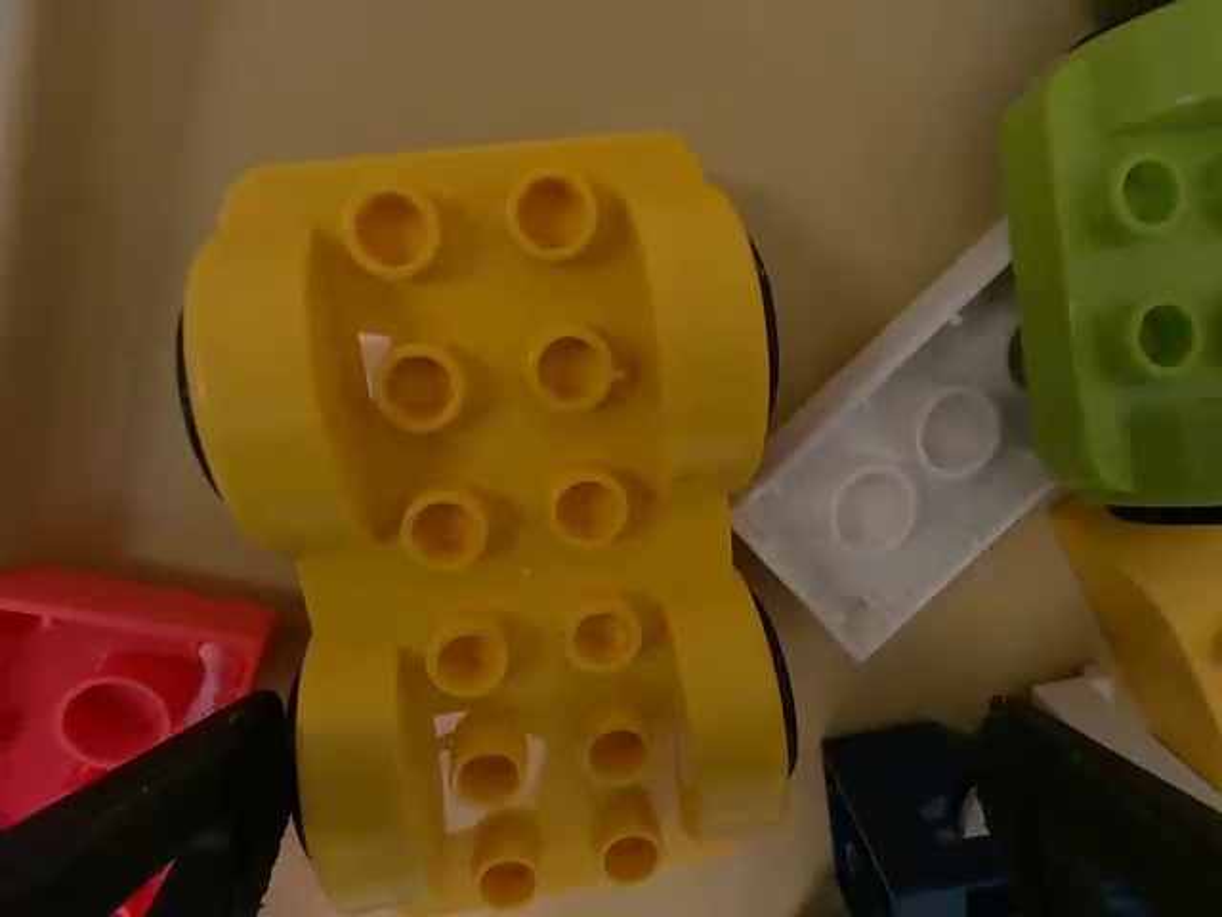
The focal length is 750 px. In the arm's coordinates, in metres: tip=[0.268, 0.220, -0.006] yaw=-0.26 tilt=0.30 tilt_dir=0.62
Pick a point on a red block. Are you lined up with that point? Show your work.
Red block: at (105, 707)
Where the gripper would land: (631, 736)
Offset right in the picture: about -0.064 m
Offset up in the picture: about 0.006 m
Picture right, in the arm's axes = (cos(yaw), sin(yaw)) = (cos(-0.26), sin(-0.26)) = (0.966, -0.257)
Picture up, in the arm's axes = (-sin(yaw), cos(yaw)) = (0.257, 0.966)
Move = offset right * picture right + offset up * picture up = -0.064 * (0.966, -0.257) + 0.006 * (0.257, 0.966) = (-0.060, 0.022) m
Goal = tip + move = (0.268, 0.220) + (-0.060, 0.022) = (0.208, 0.242) m
Length of the move = sqrt((-0.060)^2 + 0.022^2) = 0.064 m
Lined up (within 0.02 m)? 0.064 >= 0.02, so no
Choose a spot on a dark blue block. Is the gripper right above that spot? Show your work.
Dark blue block: at (886, 810)
Where the gripper would land: (631, 736)
Offset right in the picture: about 0.041 m
Offset up in the picture: about -0.020 m
Picture right, in the arm's axes = (cos(yaw), sin(yaw)) = (cos(-0.26), sin(-0.26)) = (0.966, -0.257)
Picture up, in the arm's axes = (-sin(yaw), cos(yaw)) = (0.257, 0.966)
Move = offset right * picture right + offset up * picture up = 0.041 * (0.966, -0.257) + (-0.020) * (0.257, 0.966) = (0.034, -0.030) m
Goal = tip + move = (0.268, 0.220) + (0.034, -0.030) = (0.302, 0.190) m
Length of the move = sqrt(0.034^2 + (-0.030)^2) = 0.045 m
Lined up (within 0.02 m)? 0.045 >= 0.02, so no
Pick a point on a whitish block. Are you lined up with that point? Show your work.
Whitish block: at (898, 469)
Where the gripper would land: (631, 736)
Offset right in the picture: about 0.039 m
Offset up in the picture: about 0.032 m
Picture right, in the arm's axes = (cos(yaw), sin(yaw)) = (cos(-0.26), sin(-0.26)) = (0.966, -0.257)
Picture up, in the arm's axes = (-sin(yaw), cos(yaw)) = (0.257, 0.966)
Move = offset right * picture right + offset up * picture up = 0.039 * (0.966, -0.257) + 0.032 * (0.257, 0.966) = (0.046, 0.021) m
Goal = tip + move = (0.268, 0.220) + (0.046, 0.021) = (0.314, 0.241) m
Length of the move = sqrt(0.046^2 + 0.021^2) = 0.051 m
Lined up (within 0.02 m)? 0.051 >= 0.02, so no
